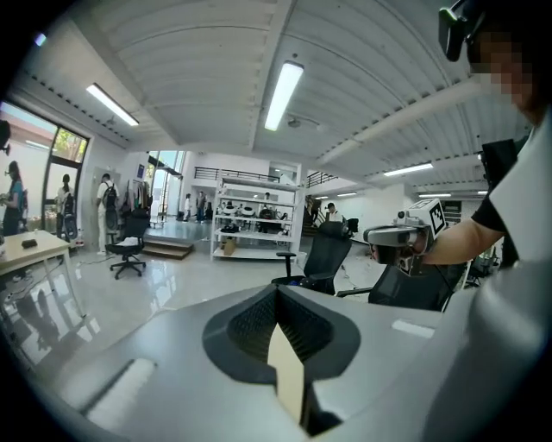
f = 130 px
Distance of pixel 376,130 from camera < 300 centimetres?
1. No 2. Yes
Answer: 2. Yes
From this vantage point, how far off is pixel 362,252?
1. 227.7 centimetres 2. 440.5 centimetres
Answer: 2. 440.5 centimetres
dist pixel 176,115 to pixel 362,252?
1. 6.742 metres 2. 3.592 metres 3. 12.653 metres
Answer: 1. 6.742 metres
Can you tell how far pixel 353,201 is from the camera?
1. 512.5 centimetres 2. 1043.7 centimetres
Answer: 1. 512.5 centimetres
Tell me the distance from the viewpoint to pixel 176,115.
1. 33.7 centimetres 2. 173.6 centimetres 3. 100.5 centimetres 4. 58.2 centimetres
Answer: 2. 173.6 centimetres
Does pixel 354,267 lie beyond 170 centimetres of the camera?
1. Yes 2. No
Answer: 1. Yes
